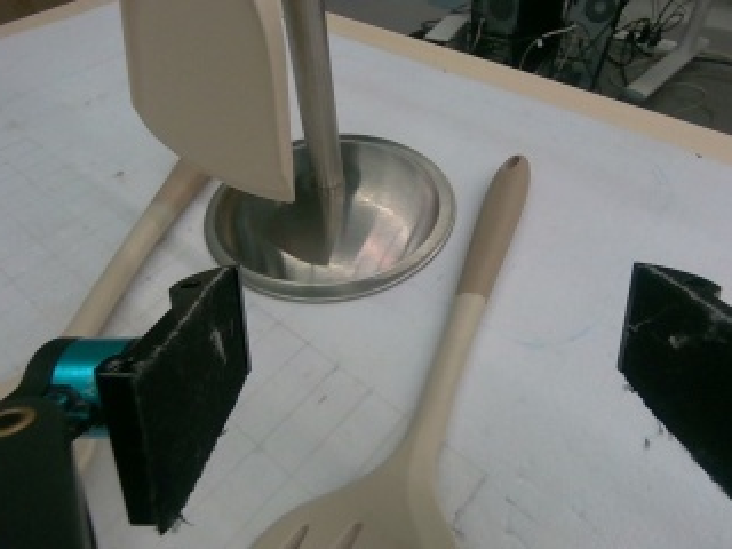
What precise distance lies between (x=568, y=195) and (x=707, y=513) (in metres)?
0.180

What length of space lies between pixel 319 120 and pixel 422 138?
113 mm

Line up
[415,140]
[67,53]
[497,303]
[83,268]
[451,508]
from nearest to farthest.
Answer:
[451,508] < [497,303] < [83,268] < [415,140] < [67,53]

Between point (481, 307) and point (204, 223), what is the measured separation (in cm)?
16.6

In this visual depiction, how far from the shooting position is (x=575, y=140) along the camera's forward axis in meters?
0.332

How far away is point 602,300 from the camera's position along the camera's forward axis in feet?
0.791

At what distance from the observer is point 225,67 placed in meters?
0.182

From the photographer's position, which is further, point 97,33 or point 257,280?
point 97,33

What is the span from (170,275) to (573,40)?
1.587m

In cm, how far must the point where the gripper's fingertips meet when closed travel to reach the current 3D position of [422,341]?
12.2

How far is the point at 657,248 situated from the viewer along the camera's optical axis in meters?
0.262

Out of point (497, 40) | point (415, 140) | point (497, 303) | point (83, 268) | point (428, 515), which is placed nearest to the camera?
point (428, 515)

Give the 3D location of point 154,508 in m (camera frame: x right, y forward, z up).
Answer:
(-0.028, 0.066, -0.031)

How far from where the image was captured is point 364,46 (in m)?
0.447

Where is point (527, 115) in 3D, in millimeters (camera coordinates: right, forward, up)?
(117, 355, 115)

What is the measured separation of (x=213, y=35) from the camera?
17.8 centimetres

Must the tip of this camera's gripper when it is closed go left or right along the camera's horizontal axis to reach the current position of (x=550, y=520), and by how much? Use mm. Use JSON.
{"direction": "right", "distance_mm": 54}

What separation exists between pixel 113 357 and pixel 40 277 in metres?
0.251

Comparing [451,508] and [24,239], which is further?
[24,239]

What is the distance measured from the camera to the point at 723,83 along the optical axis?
5.191 ft

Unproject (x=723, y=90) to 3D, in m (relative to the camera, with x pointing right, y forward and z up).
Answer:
(1.158, 1.554, 0.596)

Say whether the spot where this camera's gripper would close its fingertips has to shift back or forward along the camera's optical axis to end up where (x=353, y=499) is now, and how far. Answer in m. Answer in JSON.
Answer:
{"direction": "forward", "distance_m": 0.059}

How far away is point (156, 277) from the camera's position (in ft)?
0.881

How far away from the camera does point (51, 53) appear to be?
473mm

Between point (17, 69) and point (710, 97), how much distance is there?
1815 millimetres

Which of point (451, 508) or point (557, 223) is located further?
point (557, 223)

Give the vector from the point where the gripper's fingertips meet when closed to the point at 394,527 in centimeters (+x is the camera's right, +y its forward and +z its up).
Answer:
(-0.3, 4.6, -7.4)
